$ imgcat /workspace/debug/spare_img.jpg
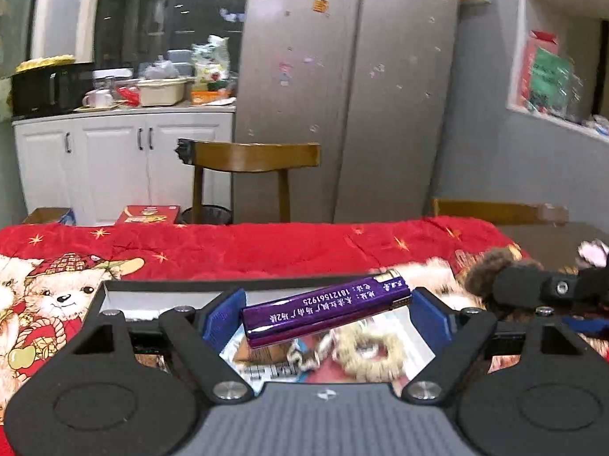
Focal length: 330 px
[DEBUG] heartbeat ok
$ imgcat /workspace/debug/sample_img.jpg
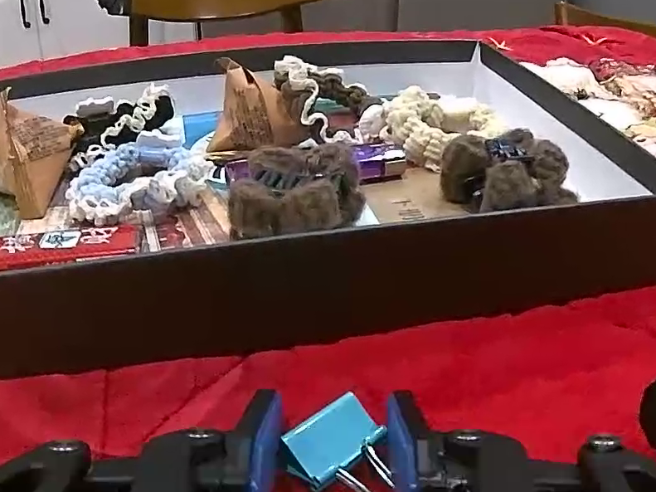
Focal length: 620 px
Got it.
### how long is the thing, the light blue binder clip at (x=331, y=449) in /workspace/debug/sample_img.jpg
Estimated 0.024 m.

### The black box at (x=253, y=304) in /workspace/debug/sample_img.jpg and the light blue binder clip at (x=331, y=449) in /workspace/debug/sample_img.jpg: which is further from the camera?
It would be the black box.

